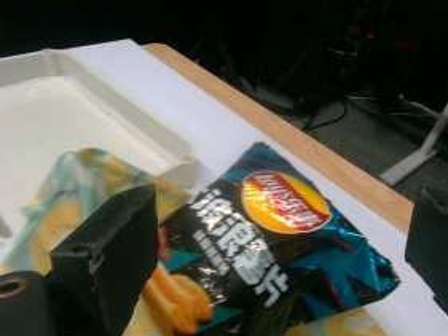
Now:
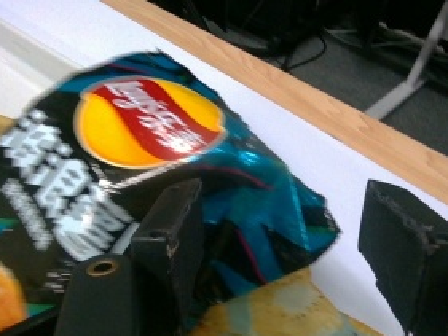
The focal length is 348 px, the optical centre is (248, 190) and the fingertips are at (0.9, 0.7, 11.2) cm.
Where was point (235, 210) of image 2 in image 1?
[327, 262]
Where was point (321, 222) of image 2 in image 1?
[388, 275]
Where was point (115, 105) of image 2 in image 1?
[264, 191]
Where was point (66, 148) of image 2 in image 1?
[239, 216]
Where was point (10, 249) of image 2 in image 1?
[199, 272]
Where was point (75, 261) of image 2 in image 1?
[246, 285]
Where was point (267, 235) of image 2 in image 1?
[348, 279]
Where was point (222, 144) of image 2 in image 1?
[330, 222]
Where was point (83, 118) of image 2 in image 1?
[246, 198]
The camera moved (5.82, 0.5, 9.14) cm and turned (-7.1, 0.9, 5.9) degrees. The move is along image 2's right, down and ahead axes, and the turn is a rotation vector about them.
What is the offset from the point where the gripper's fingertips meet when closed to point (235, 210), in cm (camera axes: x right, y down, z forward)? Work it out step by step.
Same point in image 1: (327, 262)
Lens distortion: small
Corrected for the turn = (327, 262) rotated by (7.1, -0.9, -5.9) degrees = (325, 210)
Parallax in x = 325 - 235 = 90 px
Pixels from centre = 325 - 248 = 77 px
Depth = (focal length · move right - pixels from centre · move ahead) / parallax = (348 · 5.82 - 77 · 9.14) / 90 = (2025.36 - 703.78) / 90 = 1321.58 / 90 = 14.7 cm
Right of the camera = (x - centre x) · depth / focal length = (235 - 248) · 14.7 / 348 = -0.5 cm
Down from the camera = (y - centre y) · depth / focal length = (210 - 190) · 14.7 / 348 = 0.8 cm
From the fingertips = (right, down, depth) - fingertips = (-0.5, 0.8, 14.7) - (0.9, 0.7, 11.2) = (-1.4, 0.1, 3.5) cm
Would closing now pinch that exact spot? no
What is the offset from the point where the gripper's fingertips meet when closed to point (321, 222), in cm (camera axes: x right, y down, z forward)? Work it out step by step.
Same point in image 1: (388, 275)
Lens distortion: small
Corrected for the turn = (388, 275) rotated by (7.1, -0.9, -5.9) degrees = (385, 216)
Parallax in x = 385 - 321 = 64 px
Pixels from centre = 385 - 248 = 137 px
Depth = (focal length · move right - pixels from centre · move ahead) / parallax = (348 · 5.82 - 137 · 9.14) / 64 = (2025.36 - 1252.18) / 64 = 773.18 / 64 = 12.1 cm
Right of the camera = (x - centre x) · depth / focal length = (321 - 248) · 12.1 / 348 = 2.5 cm
Down from the camera = (y - centre y) · depth / focal length = (222 - 190) · 12.1 / 348 = 1.1 cm
From the fingertips = (right, down, depth) - fingertips = (2.5, 1.1, 12.1) - (0.9, 0.7, 11.2) = (1.6, 0.4, 0.9) cm
Would closing now pinch that exact spot? maybe
